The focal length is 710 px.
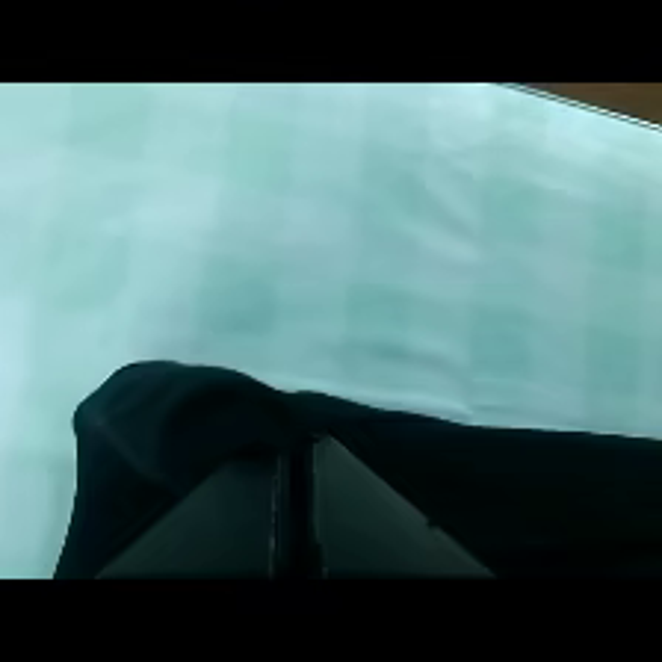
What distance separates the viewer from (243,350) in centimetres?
37.1

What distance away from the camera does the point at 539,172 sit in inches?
16.95

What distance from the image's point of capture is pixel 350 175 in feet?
1.308

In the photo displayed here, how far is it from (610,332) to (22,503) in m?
0.343

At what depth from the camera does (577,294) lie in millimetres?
429

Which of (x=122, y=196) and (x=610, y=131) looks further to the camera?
(x=610, y=131)

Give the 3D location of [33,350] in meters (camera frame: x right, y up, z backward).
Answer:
(-0.133, -0.004, -0.345)

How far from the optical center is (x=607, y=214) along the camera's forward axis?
440 mm

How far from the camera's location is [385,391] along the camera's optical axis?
0.390 meters

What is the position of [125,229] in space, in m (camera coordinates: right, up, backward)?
(-0.094, 0.058, -0.363)

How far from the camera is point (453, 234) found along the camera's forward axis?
1.349ft

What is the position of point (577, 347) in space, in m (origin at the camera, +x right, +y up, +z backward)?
(0.161, -0.003, -0.425)

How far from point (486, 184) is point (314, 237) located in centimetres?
11.2

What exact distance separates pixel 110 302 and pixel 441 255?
18.5 cm

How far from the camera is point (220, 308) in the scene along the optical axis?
1.217 feet

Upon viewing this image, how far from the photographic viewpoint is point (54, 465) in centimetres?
34.0

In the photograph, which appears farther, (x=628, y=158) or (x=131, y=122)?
(x=628, y=158)

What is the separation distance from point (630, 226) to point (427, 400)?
0.178 meters

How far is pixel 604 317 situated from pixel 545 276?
0.152ft

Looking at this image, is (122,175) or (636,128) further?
(636,128)

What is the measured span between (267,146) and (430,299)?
12.4 centimetres
